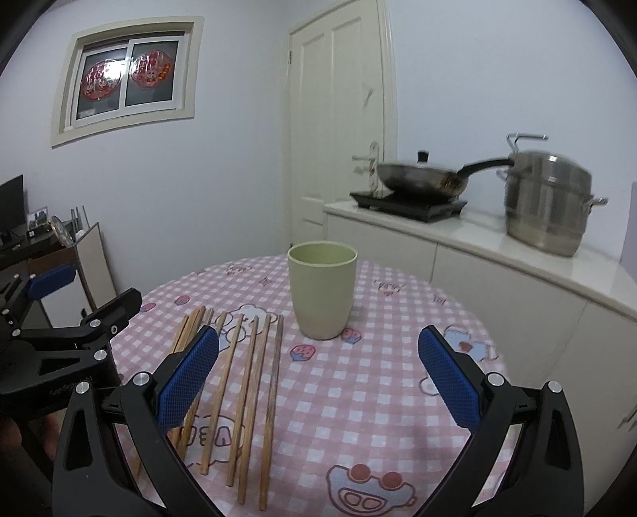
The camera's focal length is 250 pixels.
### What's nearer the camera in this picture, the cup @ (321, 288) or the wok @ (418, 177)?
It looks like the cup is nearer.

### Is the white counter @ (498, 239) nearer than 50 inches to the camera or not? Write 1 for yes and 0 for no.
1

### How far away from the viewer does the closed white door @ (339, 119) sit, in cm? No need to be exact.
Somewhere near 122 centimeters.

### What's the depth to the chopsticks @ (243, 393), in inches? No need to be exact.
8 inches.

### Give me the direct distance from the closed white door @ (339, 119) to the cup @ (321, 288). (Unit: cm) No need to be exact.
Estimated: 126 centimeters.

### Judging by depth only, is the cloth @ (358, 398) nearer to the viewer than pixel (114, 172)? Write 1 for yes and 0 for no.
1

